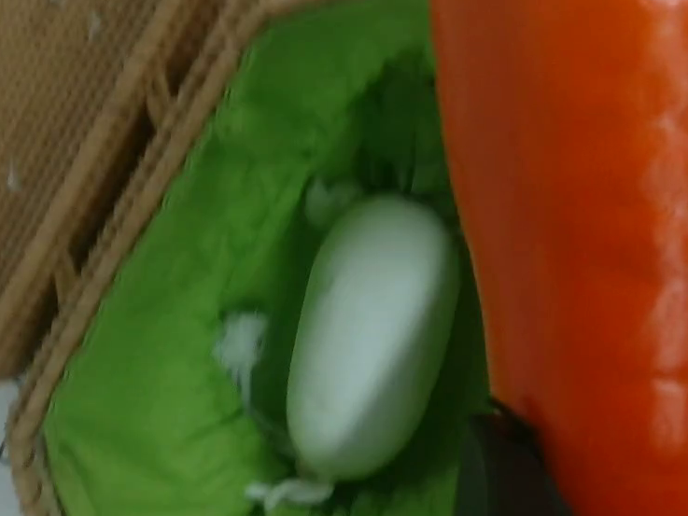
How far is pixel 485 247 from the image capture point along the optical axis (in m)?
0.112

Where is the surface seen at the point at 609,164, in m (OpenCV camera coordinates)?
(0.030, -0.010, 0.097)

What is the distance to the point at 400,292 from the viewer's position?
11.17 inches

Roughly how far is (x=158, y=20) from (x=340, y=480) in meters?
0.177

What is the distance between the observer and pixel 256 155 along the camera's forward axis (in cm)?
26.3

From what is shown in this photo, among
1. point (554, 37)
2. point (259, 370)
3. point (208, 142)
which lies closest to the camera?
point (554, 37)

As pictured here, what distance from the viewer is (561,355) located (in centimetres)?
10.2

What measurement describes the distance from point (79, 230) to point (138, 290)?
3.7 cm

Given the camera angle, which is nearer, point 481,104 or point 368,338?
point 481,104

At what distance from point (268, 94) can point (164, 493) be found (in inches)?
5.81

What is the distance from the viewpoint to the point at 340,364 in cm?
29.1

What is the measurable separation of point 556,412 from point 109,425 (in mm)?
215

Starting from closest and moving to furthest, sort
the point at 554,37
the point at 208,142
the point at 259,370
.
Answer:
1. the point at 554,37
2. the point at 208,142
3. the point at 259,370

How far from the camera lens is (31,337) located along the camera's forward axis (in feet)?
1.019

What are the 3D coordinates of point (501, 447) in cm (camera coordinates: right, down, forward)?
(1.9, 2.3, 10.5)

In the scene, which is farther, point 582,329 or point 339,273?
point 339,273

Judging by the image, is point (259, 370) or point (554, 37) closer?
point (554, 37)

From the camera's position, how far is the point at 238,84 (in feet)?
0.761

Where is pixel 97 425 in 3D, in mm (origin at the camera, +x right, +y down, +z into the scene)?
(-84, 57, 282)

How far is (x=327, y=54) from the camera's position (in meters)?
0.246

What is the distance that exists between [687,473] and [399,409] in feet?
0.644

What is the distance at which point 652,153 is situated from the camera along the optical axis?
96mm
